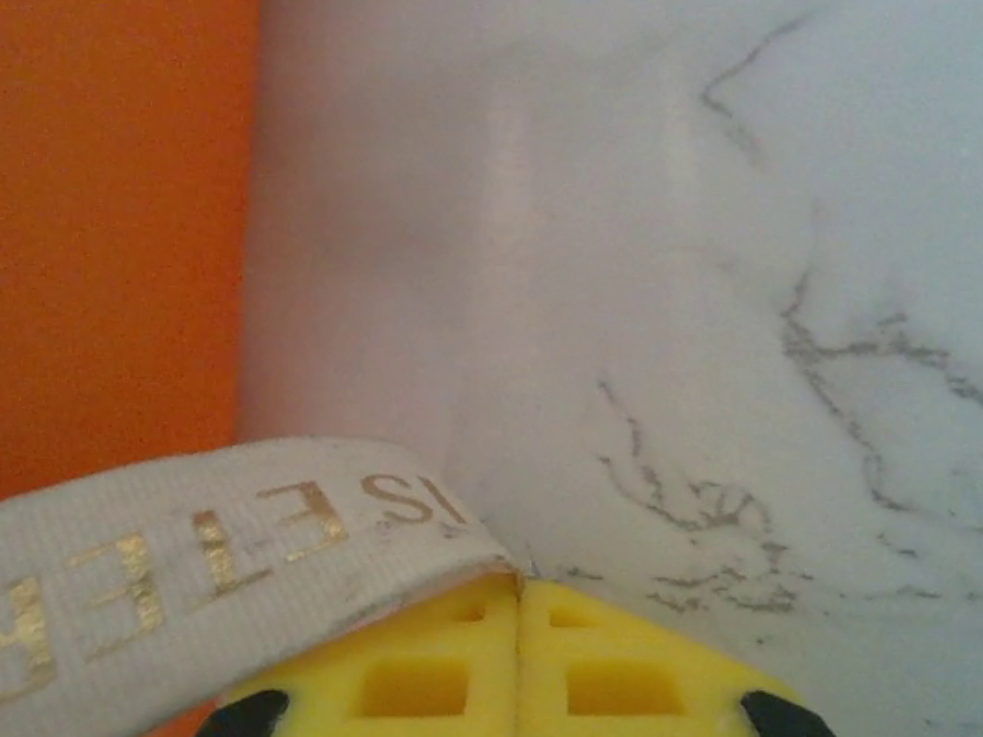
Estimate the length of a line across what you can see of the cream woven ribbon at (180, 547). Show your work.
True size ~ 2.1 cm
Opposite edges: (155, 463), (222, 689)
Apparent size = sqrt((222 - 155)**2 + (689 - 463)**2) = 236 px
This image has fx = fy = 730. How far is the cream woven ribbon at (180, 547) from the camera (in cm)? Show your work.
Depth = focal length * true size / apparent size = 730 * 2.1 / 236 = 6.5 cm
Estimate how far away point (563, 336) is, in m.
0.095
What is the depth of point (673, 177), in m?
0.087
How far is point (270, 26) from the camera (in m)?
0.111
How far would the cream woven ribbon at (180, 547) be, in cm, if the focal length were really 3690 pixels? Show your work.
Depth = focal length * true size / apparent size = 3690 * 2.1 / 236 = 32.8 cm
